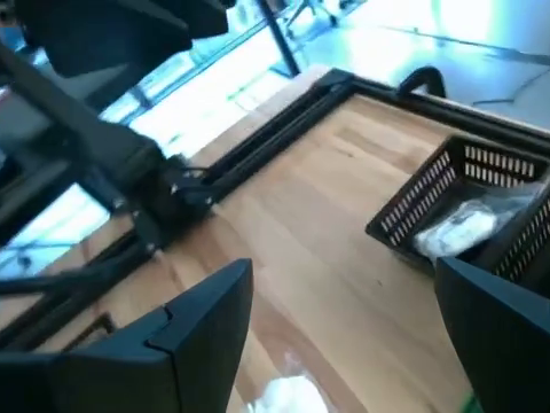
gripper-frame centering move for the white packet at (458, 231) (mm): right: 117, then down: 82
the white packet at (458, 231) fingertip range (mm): 253
